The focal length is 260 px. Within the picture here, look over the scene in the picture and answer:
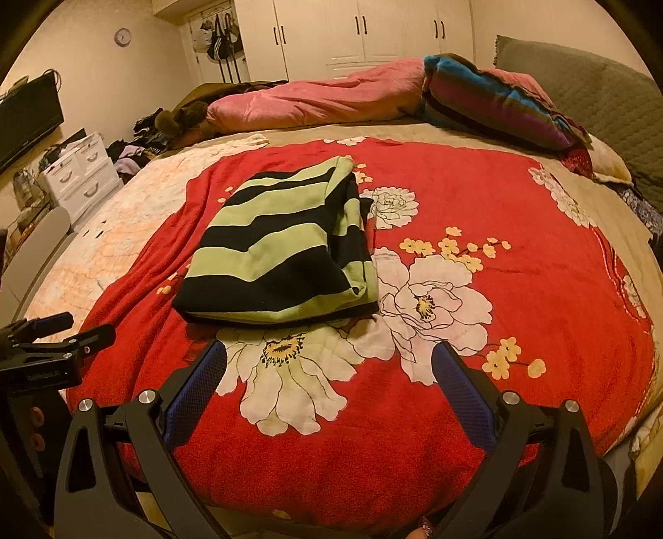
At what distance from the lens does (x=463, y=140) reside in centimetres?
59.2

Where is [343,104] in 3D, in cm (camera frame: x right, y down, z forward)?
(4.7, -56.2, 71.9)

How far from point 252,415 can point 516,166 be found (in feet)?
2.184

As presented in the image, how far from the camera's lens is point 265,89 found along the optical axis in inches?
37.00

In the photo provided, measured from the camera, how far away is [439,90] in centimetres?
57.6

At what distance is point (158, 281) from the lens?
30.3 centimetres

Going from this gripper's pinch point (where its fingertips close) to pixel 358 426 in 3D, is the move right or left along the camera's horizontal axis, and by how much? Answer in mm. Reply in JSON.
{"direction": "right", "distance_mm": 21}

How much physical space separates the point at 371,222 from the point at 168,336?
295 mm

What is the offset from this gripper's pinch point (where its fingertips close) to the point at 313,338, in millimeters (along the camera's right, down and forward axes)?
(-16, 23, 95)

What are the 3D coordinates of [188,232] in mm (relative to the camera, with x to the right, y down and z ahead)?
(-237, -68, 379)

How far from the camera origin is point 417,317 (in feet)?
0.737

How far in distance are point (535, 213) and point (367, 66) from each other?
98.92 inches

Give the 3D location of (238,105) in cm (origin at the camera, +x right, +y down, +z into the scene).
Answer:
(-37.8, -69.0, 83.8)

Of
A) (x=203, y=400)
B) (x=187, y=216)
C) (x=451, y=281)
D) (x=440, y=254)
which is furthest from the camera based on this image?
(x=187, y=216)

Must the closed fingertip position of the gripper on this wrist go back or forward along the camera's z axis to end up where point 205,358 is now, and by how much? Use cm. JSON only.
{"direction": "back", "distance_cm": 3.8}

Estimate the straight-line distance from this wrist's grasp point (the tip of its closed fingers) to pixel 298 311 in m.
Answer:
0.099

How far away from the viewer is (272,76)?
6.529 feet

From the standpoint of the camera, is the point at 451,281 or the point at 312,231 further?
the point at 451,281

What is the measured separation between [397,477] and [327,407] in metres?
0.079

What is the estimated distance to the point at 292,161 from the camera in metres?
0.511

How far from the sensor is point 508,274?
0.243m

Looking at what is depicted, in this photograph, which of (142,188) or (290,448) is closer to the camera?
(290,448)

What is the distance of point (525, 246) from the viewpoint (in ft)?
0.884

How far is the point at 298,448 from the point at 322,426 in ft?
0.088

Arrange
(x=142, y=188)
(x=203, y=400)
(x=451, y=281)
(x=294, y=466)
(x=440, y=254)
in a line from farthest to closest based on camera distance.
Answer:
(x=142, y=188) → (x=440, y=254) → (x=451, y=281) → (x=294, y=466) → (x=203, y=400)

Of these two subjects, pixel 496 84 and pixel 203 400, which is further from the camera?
pixel 496 84

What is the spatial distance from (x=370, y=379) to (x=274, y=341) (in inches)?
3.86
